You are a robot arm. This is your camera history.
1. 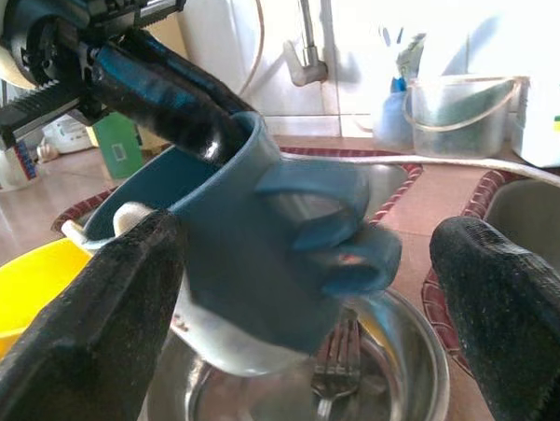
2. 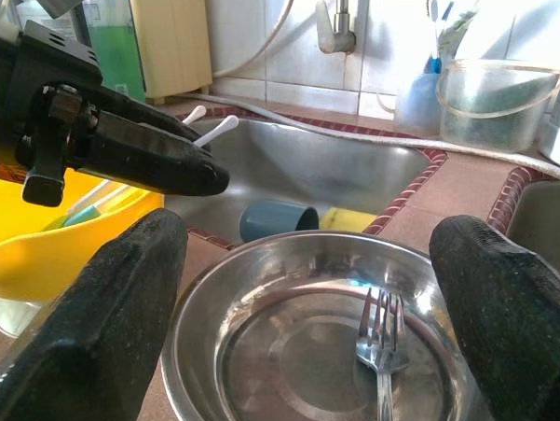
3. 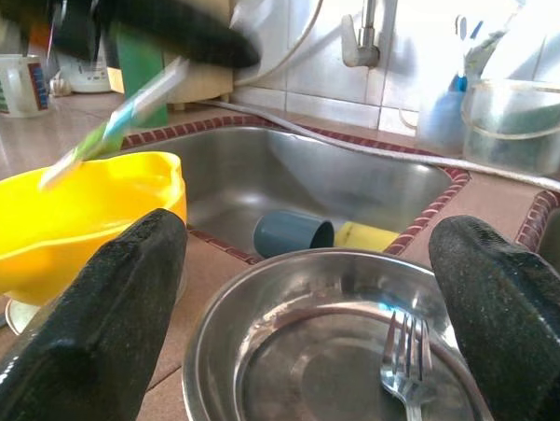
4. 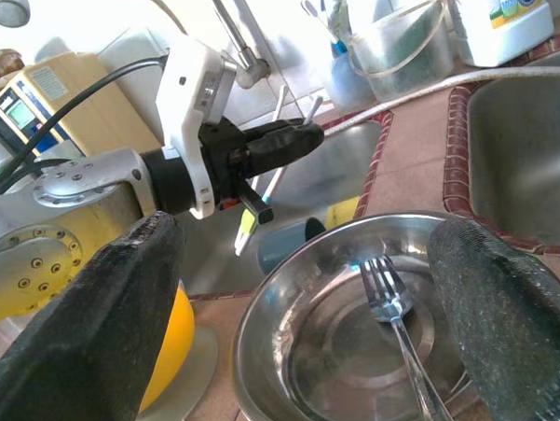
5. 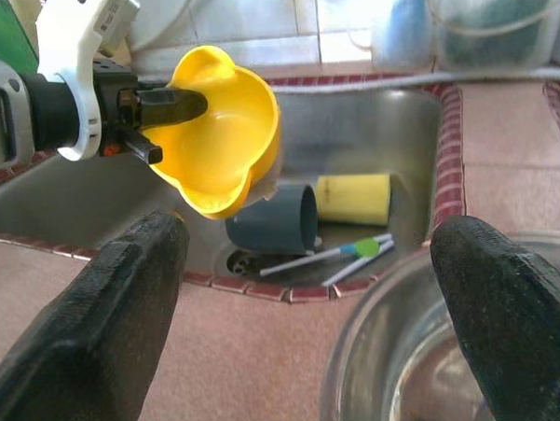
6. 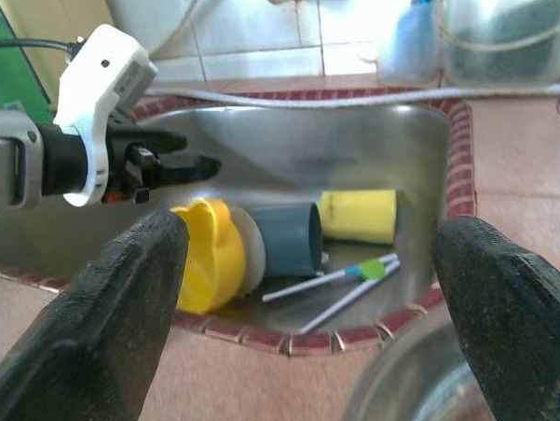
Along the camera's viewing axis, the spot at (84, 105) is 227mm out.
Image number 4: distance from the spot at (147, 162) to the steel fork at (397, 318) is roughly 176mm
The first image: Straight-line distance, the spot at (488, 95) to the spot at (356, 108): 231mm.
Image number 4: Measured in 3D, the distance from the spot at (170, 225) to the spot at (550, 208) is 469mm.
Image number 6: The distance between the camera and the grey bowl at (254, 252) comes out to 378mm.
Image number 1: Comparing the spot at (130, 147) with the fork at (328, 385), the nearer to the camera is the fork at (328, 385).
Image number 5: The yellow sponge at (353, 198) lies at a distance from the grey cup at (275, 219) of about 116mm.
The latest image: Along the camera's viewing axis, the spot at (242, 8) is 491mm out.
